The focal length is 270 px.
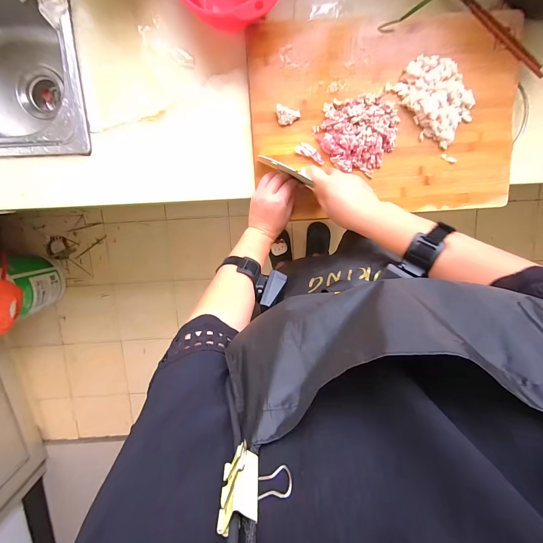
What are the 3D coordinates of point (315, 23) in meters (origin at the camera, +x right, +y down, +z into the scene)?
(0.078, -0.445, 0.473)

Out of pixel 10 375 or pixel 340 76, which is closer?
pixel 340 76

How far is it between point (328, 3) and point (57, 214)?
4.634 ft

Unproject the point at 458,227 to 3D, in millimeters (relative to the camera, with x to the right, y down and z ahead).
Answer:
(982, -236, 1430)

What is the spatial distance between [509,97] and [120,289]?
1538mm

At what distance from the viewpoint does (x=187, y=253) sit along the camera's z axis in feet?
4.469

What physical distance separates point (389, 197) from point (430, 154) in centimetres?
10.4

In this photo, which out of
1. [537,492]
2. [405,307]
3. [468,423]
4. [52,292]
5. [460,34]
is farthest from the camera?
[52,292]

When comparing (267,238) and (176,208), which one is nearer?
(267,238)

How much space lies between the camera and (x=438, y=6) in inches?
17.97

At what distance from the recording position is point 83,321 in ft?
4.568

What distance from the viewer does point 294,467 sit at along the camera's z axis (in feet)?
0.515

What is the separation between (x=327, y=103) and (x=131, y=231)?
1.156 metres

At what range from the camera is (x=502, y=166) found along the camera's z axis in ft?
1.730

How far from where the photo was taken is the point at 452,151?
1.715ft

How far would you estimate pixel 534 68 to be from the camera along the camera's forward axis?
18.95 inches

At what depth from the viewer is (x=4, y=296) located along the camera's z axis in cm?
101.1

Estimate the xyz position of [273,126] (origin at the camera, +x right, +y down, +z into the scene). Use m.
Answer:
(0.004, -0.268, 0.491)

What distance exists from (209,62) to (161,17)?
11.0cm

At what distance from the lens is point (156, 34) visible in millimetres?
482

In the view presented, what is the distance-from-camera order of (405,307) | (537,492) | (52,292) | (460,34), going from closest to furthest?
(537,492) → (405,307) → (460,34) → (52,292)

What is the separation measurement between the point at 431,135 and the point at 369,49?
18.9 cm

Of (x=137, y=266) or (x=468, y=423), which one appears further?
(x=137, y=266)
